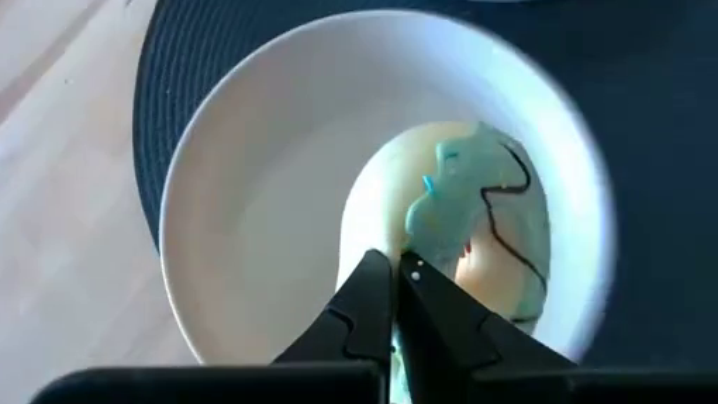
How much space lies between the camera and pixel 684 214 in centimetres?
21.9

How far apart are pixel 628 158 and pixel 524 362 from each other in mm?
205

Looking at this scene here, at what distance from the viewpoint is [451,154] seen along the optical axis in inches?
4.56

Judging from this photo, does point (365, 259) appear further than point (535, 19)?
No

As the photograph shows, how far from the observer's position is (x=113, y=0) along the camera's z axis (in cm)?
27.3

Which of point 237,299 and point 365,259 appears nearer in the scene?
point 365,259

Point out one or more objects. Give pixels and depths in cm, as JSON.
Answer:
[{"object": "green-iced donut", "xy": [470, 216], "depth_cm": 12.1}]

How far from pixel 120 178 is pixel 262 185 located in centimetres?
8.5

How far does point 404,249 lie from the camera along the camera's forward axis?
107mm

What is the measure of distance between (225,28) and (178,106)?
53 mm

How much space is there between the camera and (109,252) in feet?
0.80

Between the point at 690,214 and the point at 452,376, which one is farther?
the point at 690,214

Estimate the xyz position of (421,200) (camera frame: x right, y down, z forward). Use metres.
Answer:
(0.015, 0.000, 0.111)

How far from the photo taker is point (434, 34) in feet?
0.71

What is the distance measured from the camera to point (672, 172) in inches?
8.79

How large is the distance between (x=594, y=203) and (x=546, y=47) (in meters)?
0.10

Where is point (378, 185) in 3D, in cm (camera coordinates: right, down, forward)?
(0.5, -0.4, 11.6)

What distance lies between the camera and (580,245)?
0.647 feet
